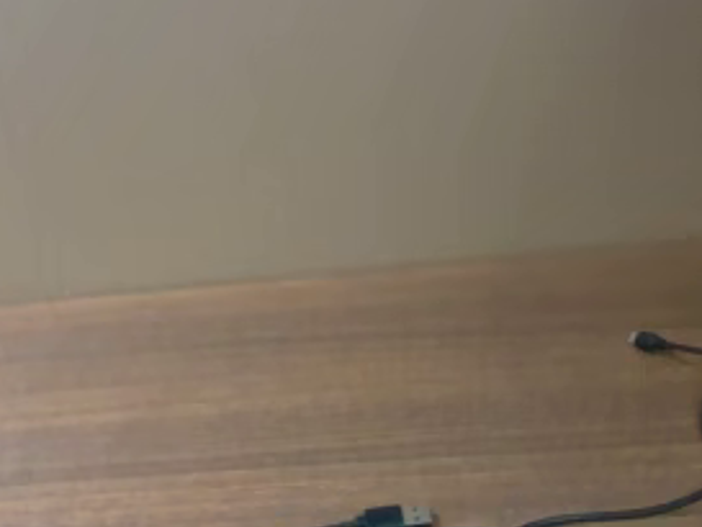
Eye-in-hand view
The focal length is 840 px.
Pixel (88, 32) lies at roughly 0.555 meters from the camera.
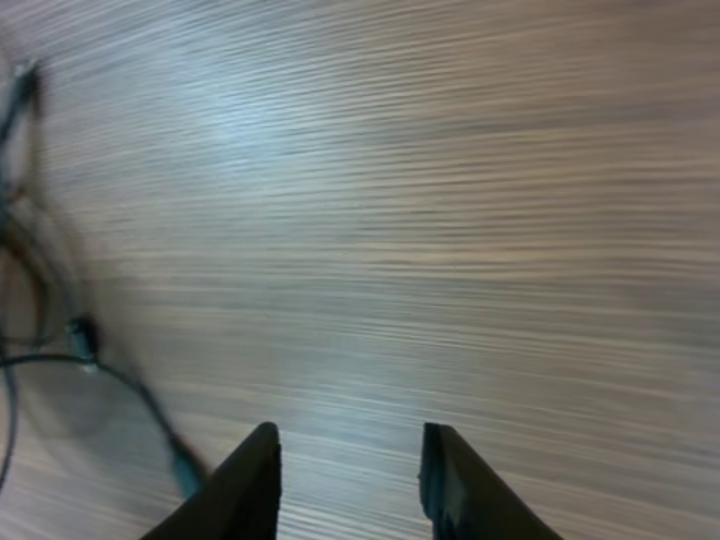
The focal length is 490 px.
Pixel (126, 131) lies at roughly 0.226 meters from the camera.
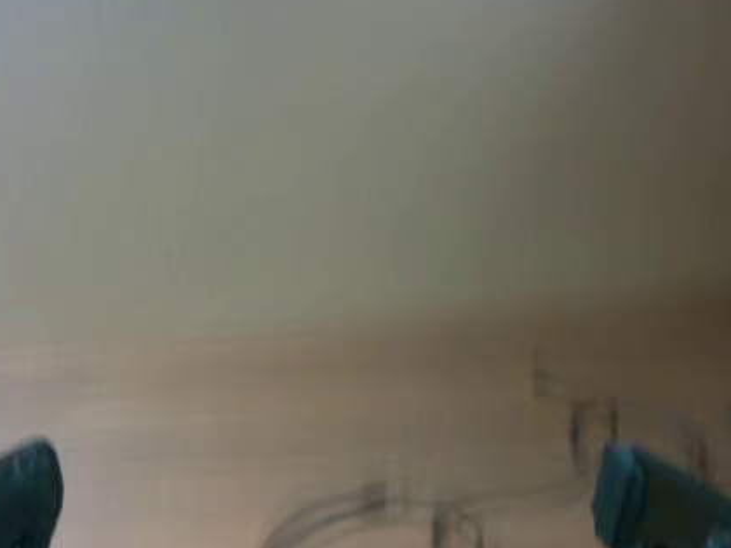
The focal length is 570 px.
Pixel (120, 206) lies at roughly 0.611 meters from the camera.
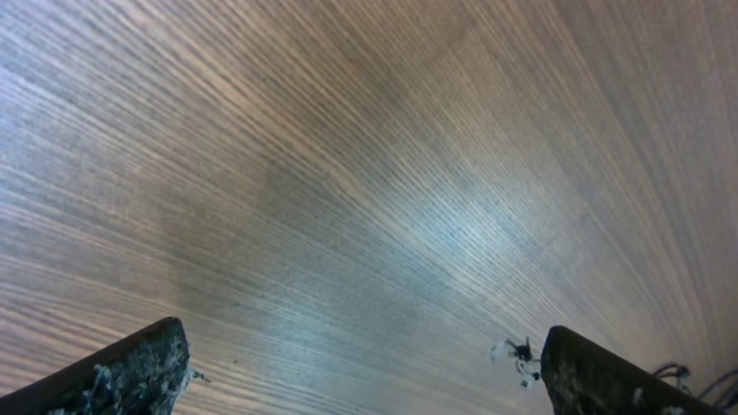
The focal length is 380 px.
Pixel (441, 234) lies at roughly 0.222 meters from the camera.
